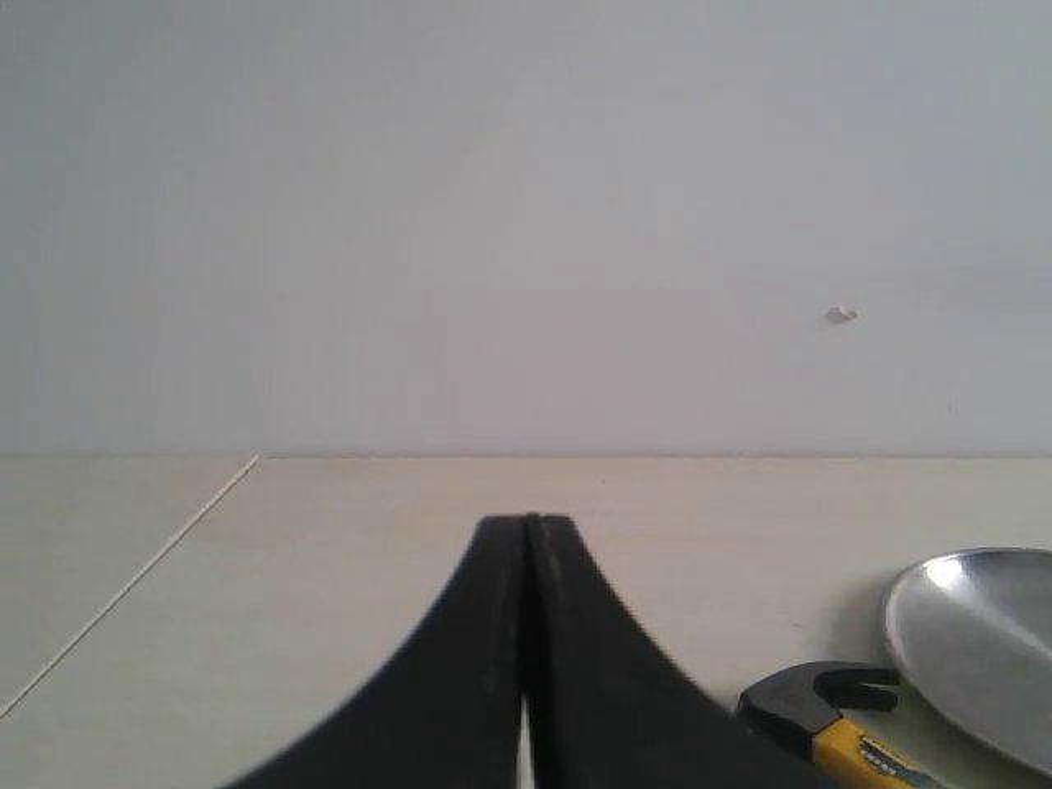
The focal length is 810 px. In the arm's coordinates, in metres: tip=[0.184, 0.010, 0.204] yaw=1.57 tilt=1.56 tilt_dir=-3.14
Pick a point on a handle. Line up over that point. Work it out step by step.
Handle: at (845, 752)
Where the gripper would land: below the picture
Gap right in the picture ~ 0.126 m
Gap up in the picture ~ 0.175 m
Picture right, in the arm's axes = (cos(yaw), sin(yaw)) = (cos(1.57), sin(1.57)) = (0.001, 1.000)
Picture up, in the arm's axes = (-sin(yaw), cos(yaw)) = (-1.000, 0.001)
Move = gap right * picture right + gap up * picture up = 0.126 * (0.001, 1.000) + 0.175 * (-1.000, 0.001) = (-0.175, 0.126) m
Target = tip + move = (0.184, 0.010) + (-0.175, 0.126) = (0.009, 0.136) m
Distance to move = sqrt((-0.175)**2 + 0.126**2) = 0.216 m
Lined up to begin with (within 0.02 m)? 0.216 >= 0.02, so no
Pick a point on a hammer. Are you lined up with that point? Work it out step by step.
Hammer: at (791, 707)
Where the gripper would land: below the picture
Gap right in the picture ~ 0.110 m
Gap up in the picture ~ 0.202 m
Picture right, in the arm's axes = (cos(yaw), sin(yaw)) = (cos(1.57), sin(1.57)) = (0.001, 1.000)
Picture up, in the arm's axes = (-sin(yaw), cos(yaw)) = (-1.000, 0.001)
Move = gap right * picture right + gap up * picture up = 0.110 * (0.001, 1.000) + 0.202 * (-1.000, 0.001) = (-0.202, 0.110) m
Target = tip + move = (0.184, 0.010) + (-0.202, 0.110) = (-0.018, 0.120) m
Distance to move = sqrt((-0.202)**2 + 0.110**2) = 0.230 m
Lined up (within 0.02 m)? 0.230 >= 0.02, so no
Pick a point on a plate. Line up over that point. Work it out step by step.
Plate: at (970, 612)
Where the gripper would land: below the picture
Gap right in the picture ~ 0.238 m
Gap up in the picture ~ 0.285 m
Picture right, in the arm's axes = (cos(yaw), sin(yaw)) = (cos(1.57), sin(1.57)) = (0.001, 1.000)
Picture up, in the arm's axes = (-sin(yaw), cos(yaw)) = (-1.000, 0.001)
Move = gap right * picture right + gap up * picture up = 0.238 * (0.001, 1.000) + 0.285 * (-1.000, 0.001) = (-0.285, 0.238) m
Target = tip + move = (0.184, 0.010) + (-0.285, 0.238) = (-0.101, 0.248) m
Distance to move = sqrt((-0.285)**2 + 0.238**2) = 0.371 m
Lined up to begin with (within 0.02 m)? 0.371 >= 0.02, so no
